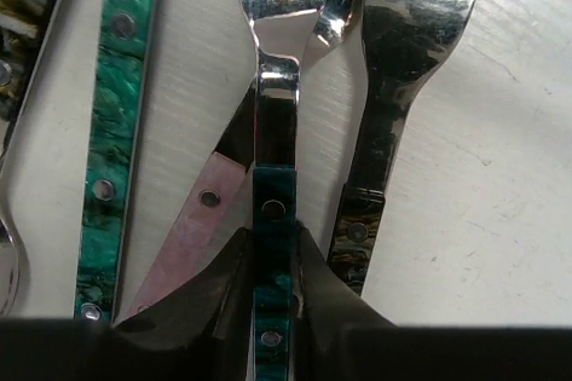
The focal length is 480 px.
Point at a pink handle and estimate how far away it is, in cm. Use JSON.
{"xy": [219, 180], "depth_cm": 13.4}
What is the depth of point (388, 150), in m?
0.126
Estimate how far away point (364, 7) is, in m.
0.105
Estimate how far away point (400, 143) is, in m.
0.135
